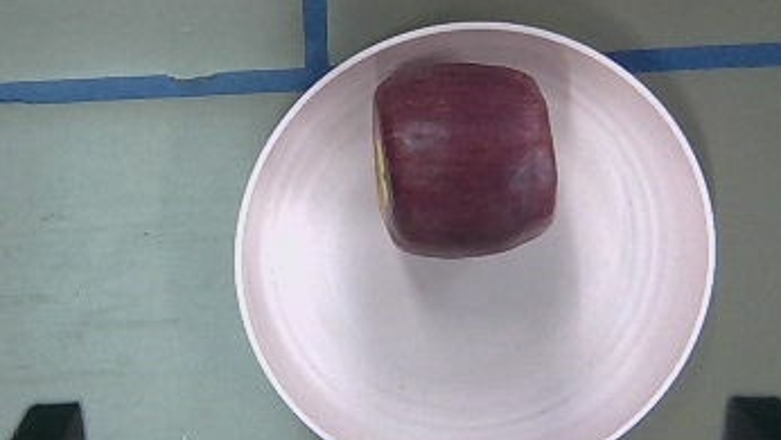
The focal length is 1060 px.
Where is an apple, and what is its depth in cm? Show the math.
Pixel: (459, 129)
Opposite edges: (462, 64), (469, 256)
Size in the image = √((469 - 462)² + (256 - 64)²) = 192 px
True size ≈ 7.2 cm
Distance = focal length × true size / size in the image = 1060 × 7.2 / 192 = 39.8 cm
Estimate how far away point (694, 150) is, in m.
0.450
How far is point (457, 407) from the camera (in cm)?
46.7
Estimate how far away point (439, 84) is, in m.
0.395
